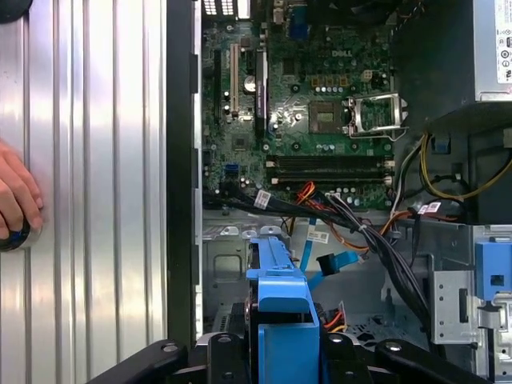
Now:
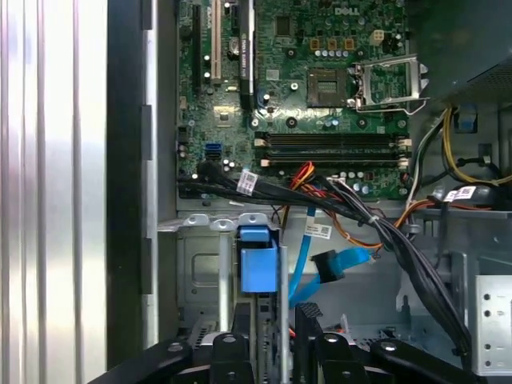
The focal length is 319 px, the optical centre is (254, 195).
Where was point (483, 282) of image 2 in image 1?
[439, 275]
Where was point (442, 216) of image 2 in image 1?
[416, 225]
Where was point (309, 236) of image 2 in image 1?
[310, 241]
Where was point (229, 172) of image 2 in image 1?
[245, 188]
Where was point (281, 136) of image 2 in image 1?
[287, 158]
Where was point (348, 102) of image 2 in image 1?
[343, 129]
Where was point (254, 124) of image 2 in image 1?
[265, 148]
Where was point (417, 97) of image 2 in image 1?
[399, 126]
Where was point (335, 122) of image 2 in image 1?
[332, 146]
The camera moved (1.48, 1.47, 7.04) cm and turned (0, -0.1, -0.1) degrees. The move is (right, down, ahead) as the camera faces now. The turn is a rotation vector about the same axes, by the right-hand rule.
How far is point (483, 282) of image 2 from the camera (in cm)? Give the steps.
Match in image 1: (439, 275)
Lens distortion: small
Without the rotation = (439, 275) rotated by (0, 0.1, 0.1) degrees = (440, 275)
Parallax in x = 440 - 483 = -43 px
Pixels from centre = 440 - 254 = 186 px
Depth = (focal length * move right - pixels from centre * move ahead) / parallax = (319 * 1.48 - 186 * 7.04) / (-43) = (472.12 - 1309.44) / (-43) = -837.32 / (-43) = 19.5 cm
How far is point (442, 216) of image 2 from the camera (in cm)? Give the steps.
Match in image 1: (416, 225)
Lens distortion: small
Without the rotation = (416, 225) rotated by (0, 0.1, 0.1) degrees = (417, 225)
Parallax in x = 417 - 442 = -25 px
Pixels from centre = 417 - 254 = 163 px
Depth = (focal length * move right - pixels from centre * move ahead) / parallax = (319 * 1.48 - 163 * 7.04) / (-25) = (472.12 - 1147.52) / (-25) = -675.4 / (-25) = 27.0 cm
